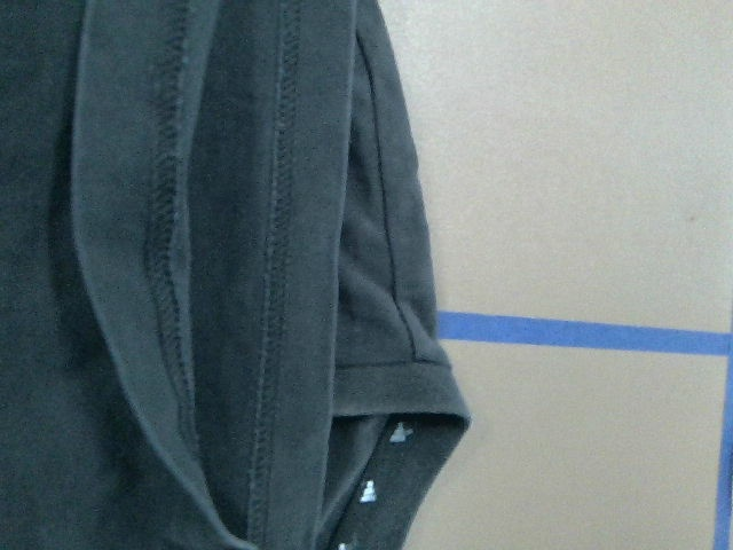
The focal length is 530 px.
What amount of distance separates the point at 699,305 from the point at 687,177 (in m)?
0.06

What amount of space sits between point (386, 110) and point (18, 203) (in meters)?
0.10

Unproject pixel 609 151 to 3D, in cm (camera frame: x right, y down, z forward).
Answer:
(9.5, -4.8, 20.8)

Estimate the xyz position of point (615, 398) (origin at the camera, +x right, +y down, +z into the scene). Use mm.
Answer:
(98, 49, 209)

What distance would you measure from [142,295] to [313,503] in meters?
0.08

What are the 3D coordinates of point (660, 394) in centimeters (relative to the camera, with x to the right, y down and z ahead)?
(12.1, 5.0, 21.8)

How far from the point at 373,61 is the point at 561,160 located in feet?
0.28

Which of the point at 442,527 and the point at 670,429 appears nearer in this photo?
the point at 442,527

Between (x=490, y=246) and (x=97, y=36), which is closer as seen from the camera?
(x=97, y=36)

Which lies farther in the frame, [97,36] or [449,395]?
[449,395]

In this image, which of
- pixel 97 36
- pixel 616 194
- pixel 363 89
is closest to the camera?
pixel 97 36

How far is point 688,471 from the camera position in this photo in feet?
0.74

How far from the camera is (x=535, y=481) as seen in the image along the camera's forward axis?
19.5cm

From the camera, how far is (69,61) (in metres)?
0.13

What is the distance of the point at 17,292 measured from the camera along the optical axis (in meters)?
0.13

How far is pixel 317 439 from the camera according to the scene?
15.2 cm

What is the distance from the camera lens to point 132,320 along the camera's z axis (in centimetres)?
13.9

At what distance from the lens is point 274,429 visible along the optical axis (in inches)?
5.85

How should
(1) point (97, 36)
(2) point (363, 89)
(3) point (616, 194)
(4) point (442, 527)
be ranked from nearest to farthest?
(1) point (97, 36) → (2) point (363, 89) → (4) point (442, 527) → (3) point (616, 194)

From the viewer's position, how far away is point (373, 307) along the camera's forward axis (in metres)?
0.16

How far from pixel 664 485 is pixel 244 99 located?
22.1 cm

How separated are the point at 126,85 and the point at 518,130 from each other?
0.423ft

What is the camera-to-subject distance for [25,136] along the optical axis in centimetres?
13.2
